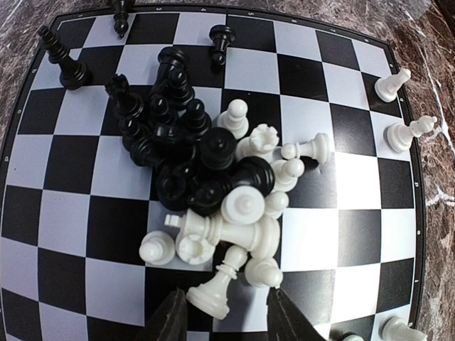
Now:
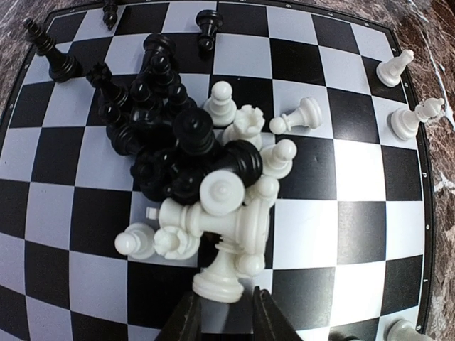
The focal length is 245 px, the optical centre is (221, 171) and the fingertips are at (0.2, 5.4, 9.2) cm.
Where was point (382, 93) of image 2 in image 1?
[379, 107]
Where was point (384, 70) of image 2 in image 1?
[382, 87]
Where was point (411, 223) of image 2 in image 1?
[404, 229]
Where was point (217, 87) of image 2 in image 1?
[234, 104]
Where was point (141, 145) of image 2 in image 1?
[161, 158]
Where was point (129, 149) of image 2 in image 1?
[148, 161]
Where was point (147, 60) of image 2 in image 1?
[163, 73]
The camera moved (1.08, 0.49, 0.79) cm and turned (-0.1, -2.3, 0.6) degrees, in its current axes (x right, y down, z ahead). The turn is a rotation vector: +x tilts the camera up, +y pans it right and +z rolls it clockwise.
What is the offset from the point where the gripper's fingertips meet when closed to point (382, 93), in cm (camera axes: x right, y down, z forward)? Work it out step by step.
Match in image 1: (379, 107)
Lens distortion: large, but it has little effect on this depth
Corrected for the turn = (379, 107) rotated by (0.1, 2.3, -0.6) degrees = (393, 103)
Disparity in x = 393 − 382 = 11 px
Pixels from centre = 393 − 221 = 172 px
Depth = (focal length × move right − pixels from centre × move ahead) ÷ disparity = (245 × 1.08 − 172 × 0.79) ÷ 11 = (264.6 − 135.88) ÷ 11 = 128.72 ÷ 11 = 11.7 cm
Right of the camera ≈ 9.4 cm
Down from the camera ≈ -4.6 cm
Offset = (right, down, depth) − fingertips = (9.4, -4.6, 11.7) − (0.2, 5.4, 9.2) = (9.2, -10.0, 2.5) cm
Between the fingers? no
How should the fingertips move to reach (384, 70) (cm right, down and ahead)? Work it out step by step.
Match in image 1: (382, 87)
Lens distortion: too large to triangulate
Estimated depth ≈ 12.0 cm
Right of the camera ≈ 10.2 cm
Down from the camera ≈ -6.3 cm
Offset = (right, down, depth) − fingertips = (10.2, -6.3, 12.0) − (0.2, 5.4, 9.2) = (10.0, -11.7, 2.8) cm
Between the fingers? no
